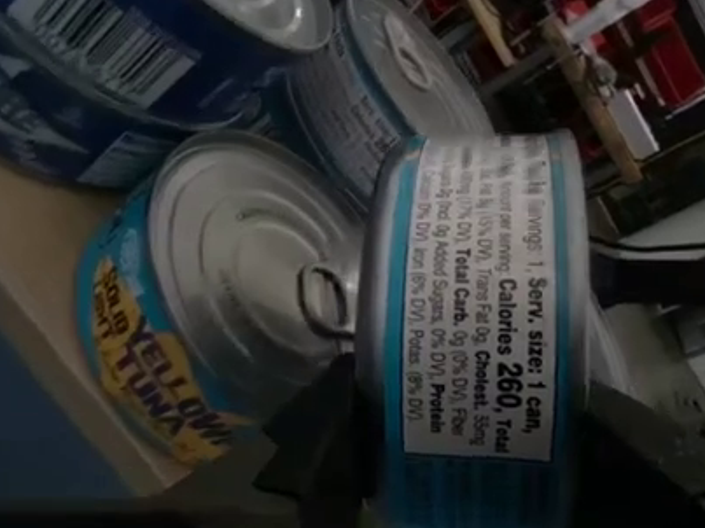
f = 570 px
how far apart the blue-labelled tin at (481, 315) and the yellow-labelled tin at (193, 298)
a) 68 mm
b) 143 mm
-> a
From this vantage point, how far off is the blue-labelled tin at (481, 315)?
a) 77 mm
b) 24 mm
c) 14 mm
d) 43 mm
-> a
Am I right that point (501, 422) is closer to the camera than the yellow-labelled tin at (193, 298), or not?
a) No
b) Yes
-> b
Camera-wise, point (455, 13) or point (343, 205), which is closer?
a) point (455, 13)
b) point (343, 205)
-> b
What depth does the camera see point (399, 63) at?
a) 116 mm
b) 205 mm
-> b
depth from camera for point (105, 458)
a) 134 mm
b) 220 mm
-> a
